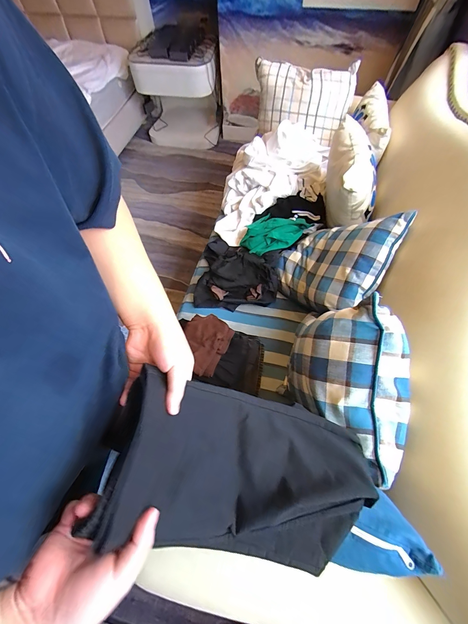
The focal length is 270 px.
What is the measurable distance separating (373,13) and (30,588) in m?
2.305

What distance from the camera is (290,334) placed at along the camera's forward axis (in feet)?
3.232

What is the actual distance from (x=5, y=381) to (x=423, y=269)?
0.859 metres

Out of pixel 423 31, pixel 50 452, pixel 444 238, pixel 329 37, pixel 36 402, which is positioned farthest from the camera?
pixel 329 37

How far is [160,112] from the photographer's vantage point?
2.302 meters

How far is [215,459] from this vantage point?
37.0 cm

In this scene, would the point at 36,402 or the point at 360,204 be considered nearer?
the point at 36,402

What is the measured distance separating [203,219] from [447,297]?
145.3cm

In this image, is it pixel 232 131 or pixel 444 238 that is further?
pixel 232 131

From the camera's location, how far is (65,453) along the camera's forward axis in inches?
11.80

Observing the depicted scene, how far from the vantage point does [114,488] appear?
26.7 centimetres

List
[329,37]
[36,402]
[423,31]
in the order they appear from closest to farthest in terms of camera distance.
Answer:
1. [36,402]
2. [423,31]
3. [329,37]

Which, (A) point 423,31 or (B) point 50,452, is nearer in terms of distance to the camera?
(B) point 50,452

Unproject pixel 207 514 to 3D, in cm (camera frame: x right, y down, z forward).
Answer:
(-3.2, 25.0, 33.7)

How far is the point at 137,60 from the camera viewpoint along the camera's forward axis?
5.818 ft

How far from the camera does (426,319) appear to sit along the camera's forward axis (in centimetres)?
65.1

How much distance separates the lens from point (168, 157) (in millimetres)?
2142

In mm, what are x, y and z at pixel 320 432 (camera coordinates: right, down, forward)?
(147, 204, 465)

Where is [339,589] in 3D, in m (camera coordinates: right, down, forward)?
(0.197, 0.522, 0.513)

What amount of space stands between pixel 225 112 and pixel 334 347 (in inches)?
87.18

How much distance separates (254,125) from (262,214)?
4.197ft

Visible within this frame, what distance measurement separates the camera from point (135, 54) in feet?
5.705

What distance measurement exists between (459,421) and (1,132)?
2.514ft
